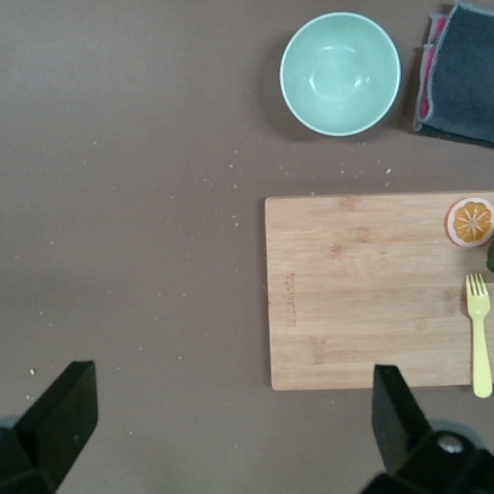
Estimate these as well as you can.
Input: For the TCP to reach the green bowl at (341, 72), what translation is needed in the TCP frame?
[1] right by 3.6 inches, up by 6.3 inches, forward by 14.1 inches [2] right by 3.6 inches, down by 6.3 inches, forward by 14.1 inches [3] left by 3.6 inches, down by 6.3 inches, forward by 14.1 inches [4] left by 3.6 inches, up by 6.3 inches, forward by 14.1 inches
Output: 1
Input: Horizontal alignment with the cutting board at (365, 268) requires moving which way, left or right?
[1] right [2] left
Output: 1
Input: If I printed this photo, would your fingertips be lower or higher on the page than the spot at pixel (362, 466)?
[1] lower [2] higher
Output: 2
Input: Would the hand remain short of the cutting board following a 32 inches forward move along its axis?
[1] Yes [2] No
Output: 2
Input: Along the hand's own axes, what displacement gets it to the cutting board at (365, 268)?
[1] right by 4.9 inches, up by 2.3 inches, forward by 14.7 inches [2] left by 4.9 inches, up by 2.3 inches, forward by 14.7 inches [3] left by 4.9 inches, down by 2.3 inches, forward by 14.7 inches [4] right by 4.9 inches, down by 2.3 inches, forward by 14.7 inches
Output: 4
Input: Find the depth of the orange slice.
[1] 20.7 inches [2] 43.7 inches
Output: 1
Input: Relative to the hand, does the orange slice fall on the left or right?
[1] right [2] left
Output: 1
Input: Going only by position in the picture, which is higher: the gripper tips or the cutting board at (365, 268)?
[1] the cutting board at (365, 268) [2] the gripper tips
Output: 1
